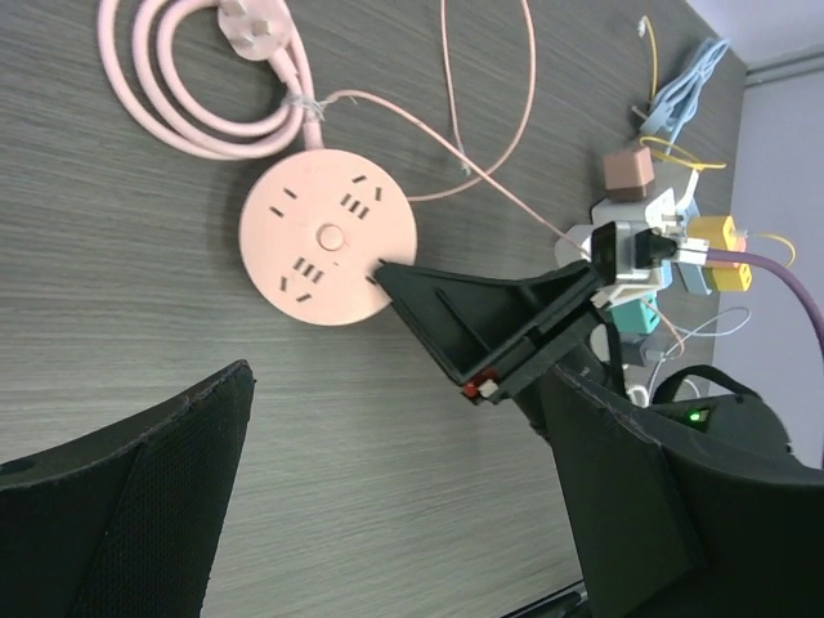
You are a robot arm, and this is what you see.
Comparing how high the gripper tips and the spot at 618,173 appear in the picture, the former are lower.
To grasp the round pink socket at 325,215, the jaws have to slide left.
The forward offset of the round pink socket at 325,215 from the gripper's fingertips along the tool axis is 6 in.
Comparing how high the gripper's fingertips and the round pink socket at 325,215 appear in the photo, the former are lower.
